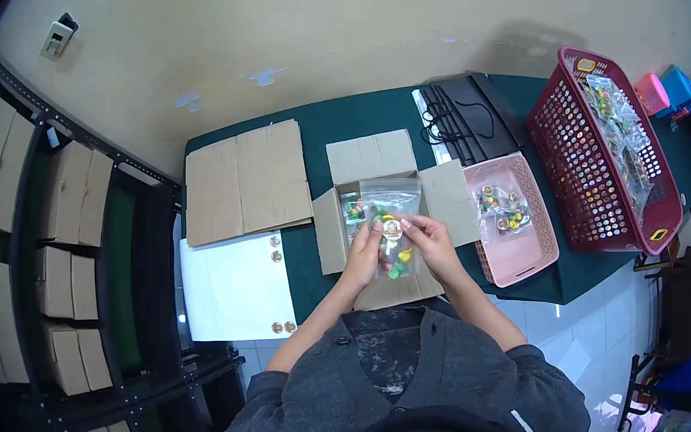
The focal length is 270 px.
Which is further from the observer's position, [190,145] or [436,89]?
[190,145]

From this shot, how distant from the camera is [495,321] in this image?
13.69 inches

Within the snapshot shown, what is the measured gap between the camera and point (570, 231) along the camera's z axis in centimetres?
55.0

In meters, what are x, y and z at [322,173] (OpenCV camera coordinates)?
(-0.064, -0.116, 0.717)

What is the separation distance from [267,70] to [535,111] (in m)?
0.794

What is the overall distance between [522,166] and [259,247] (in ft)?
2.558

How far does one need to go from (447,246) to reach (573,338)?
1758 millimetres

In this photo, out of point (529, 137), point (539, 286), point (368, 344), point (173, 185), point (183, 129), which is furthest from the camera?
point (173, 185)

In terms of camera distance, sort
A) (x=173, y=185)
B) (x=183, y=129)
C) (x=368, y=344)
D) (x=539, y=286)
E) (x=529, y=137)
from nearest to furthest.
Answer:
(x=368, y=344) < (x=539, y=286) < (x=529, y=137) < (x=183, y=129) < (x=173, y=185)

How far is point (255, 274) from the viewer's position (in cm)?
68.2

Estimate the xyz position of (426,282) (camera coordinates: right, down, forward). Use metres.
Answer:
(0.160, 0.133, 0.496)

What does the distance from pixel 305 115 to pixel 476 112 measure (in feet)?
1.736

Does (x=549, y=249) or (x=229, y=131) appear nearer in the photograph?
(x=549, y=249)

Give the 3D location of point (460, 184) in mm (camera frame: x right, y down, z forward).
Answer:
(251, -69, 538)

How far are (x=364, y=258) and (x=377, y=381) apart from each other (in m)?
0.192

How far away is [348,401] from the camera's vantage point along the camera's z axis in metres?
0.225

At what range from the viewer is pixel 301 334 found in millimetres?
406

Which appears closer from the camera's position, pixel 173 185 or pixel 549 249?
pixel 549 249

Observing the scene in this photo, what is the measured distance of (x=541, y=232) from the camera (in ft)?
1.965

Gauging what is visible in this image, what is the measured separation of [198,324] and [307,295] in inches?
14.31

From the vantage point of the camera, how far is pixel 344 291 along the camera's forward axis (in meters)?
0.399

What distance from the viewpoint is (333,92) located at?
2.461ft

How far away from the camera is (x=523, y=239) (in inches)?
23.76
